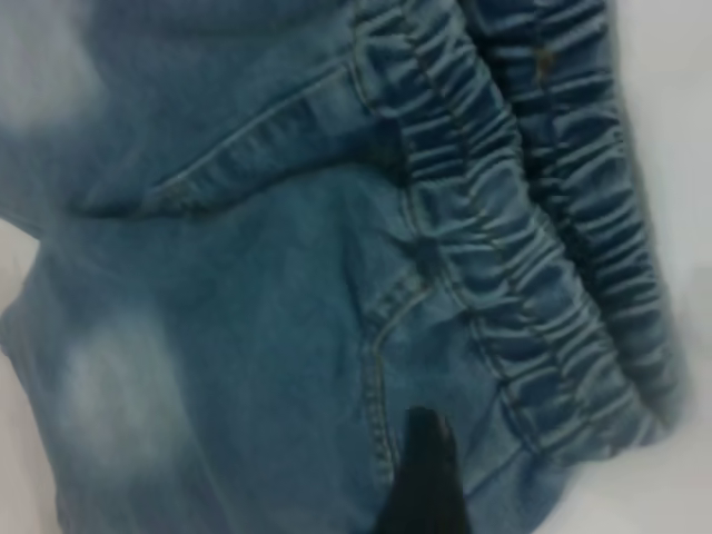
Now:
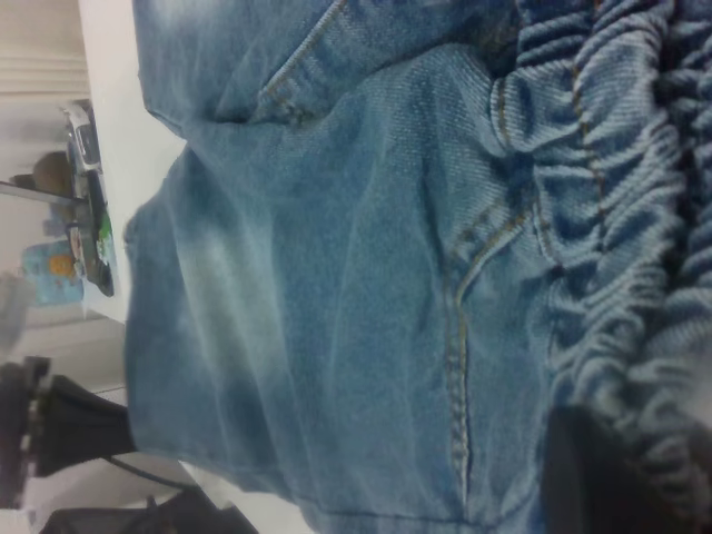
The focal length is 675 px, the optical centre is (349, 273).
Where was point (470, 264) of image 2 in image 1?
[387, 319]
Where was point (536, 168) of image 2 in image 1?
[442, 247]
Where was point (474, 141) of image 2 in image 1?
[385, 231]
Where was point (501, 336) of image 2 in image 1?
[421, 369]
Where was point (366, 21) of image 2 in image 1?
[274, 142]
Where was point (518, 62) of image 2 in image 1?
[415, 177]
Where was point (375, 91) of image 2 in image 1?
[288, 194]
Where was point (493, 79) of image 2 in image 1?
[399, 189]
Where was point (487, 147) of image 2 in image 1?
[397, 235]
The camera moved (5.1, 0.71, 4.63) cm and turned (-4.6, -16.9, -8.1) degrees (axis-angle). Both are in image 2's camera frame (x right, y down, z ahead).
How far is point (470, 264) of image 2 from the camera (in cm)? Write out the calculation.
In image 1: (387, 319)
Lens distortion: small
Corrected for the turn = (387, 319) rotated by (4.6, 16.9, 8.1) degrees = (592, 286)
Shift in x = 592 − 470 = 122 px
Pixels from centre = 592 − 349 = 243 px
Depth = (focal length × move right − pixels from centre × move ahead) / shift = (675 × 5.1 − 243 × 4.63) / 122 = (3442.5 − 1125.09) / 122 = 2317.41 / 122 = 19.0 cm
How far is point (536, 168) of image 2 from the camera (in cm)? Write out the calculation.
In image 1: (442, 247)
Lens distortion: small
Corrected for the turn = (442, 247) rotated by (4.6, 16.9, 8.1) degrees = (668, 217)
Shift in x = 668 − 536 = 132 px
Pixels from centre = 668 − 349 = 319 px
Depth = (focal length × move right − pixels from centre × move ahead) / shift = (675 × 5.1 − 319 × 4.63) / 132 = (3442.5 − 1476.97) / 132 = 1965.53 / 132 = 14.9 cm
